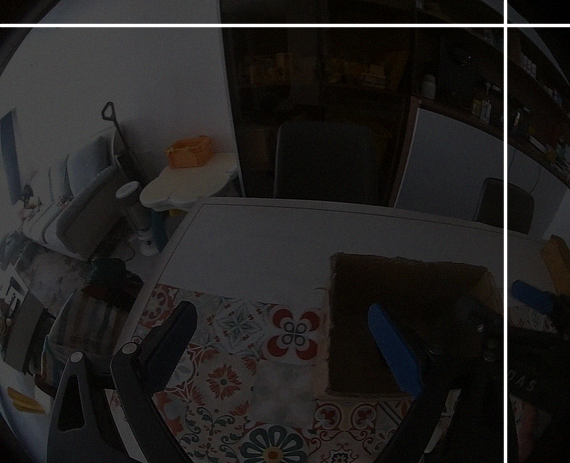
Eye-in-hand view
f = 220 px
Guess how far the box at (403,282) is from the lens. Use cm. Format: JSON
{"estimate_cm": 24.6}
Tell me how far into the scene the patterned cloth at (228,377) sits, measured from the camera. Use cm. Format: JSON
{"estimate_cm": 27.4}
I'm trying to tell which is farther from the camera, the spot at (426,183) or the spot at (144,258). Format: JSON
{"estimate": "spot at (144,258)"}
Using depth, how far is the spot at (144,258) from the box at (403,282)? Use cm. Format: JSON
{"estimate_cm": 164.9}
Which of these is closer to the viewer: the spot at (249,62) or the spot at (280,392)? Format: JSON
{"estimate": "spot at (280,392)"}
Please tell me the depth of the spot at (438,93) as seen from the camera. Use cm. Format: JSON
{"estimate_cm": 76.1}
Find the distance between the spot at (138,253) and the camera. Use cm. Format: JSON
{"estimate_cm": 143.3}
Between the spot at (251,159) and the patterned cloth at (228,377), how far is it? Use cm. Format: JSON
{"estimate_cm": 109.8}
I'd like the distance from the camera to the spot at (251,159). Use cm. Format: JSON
{"estimate_cm": 114.8}
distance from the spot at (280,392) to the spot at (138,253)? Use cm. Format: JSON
{"estimate_cm": 162.5}
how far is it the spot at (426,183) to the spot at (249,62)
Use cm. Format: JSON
{"estimate_cm": 103.2}
